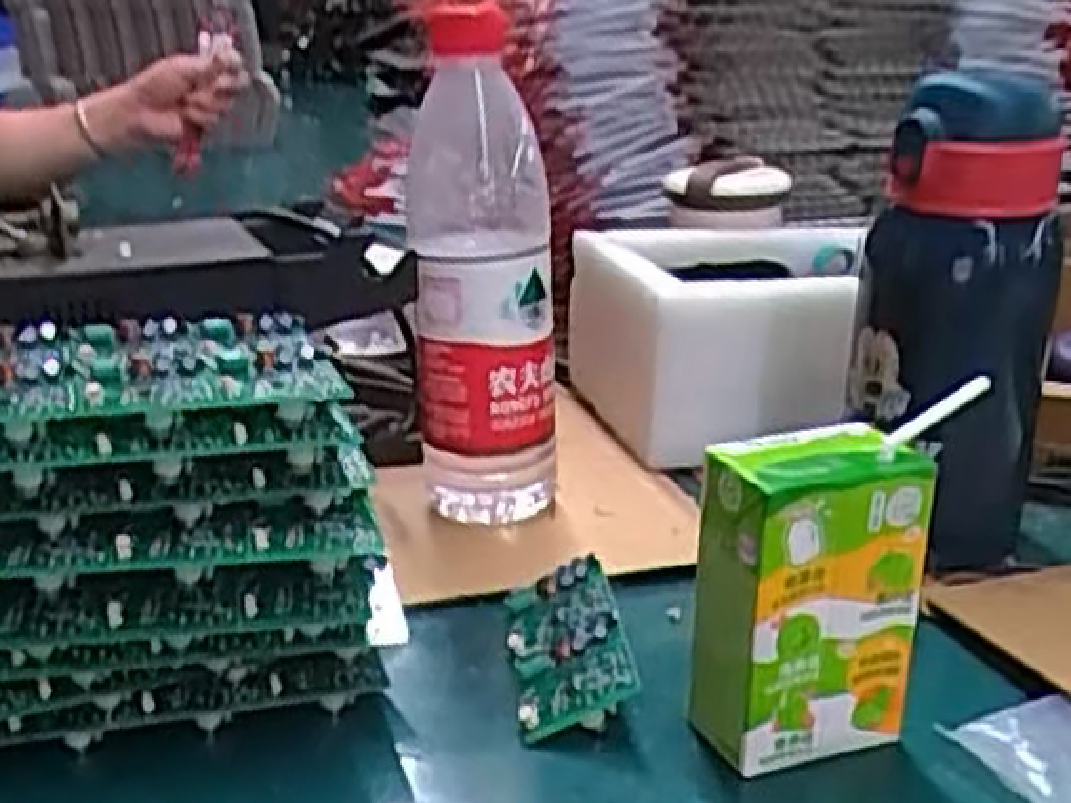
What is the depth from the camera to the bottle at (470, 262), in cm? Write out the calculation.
Edges: (470, 4), (487, 524)
Real size parallel to the image plane: about 23.6 cm
Size in pixels = sqrt((487 - 470)^2 + (524 - 4)^2) = 520 px
Focal length: about 1350 px
Depth = focal length * real size / size in pixels = 1350 * 23.6 / 520 = 61.3 cm
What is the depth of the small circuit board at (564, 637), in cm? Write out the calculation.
Edges: (564, 563), (598, 731)
Real size parallel to the image plane: about 6.6 cm
Size in pixels = sqrt((598 - 564)^2 + (731 - 563)^2) = 171 px
Depth = focal length * real size / size in pixels = 1350 * 6.6 / 171 = 52.1 cm
